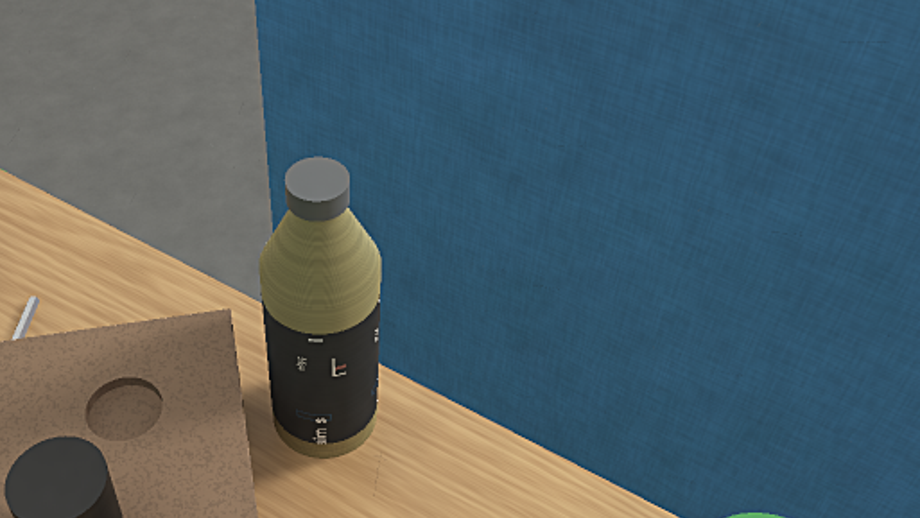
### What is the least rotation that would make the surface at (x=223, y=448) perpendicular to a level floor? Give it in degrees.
90

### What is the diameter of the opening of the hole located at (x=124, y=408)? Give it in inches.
1.5

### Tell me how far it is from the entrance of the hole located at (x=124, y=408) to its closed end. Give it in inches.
0.3

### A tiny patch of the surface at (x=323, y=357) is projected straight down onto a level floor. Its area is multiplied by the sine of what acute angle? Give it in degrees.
0

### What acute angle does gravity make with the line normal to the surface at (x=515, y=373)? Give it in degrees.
90

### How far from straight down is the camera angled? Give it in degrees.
43

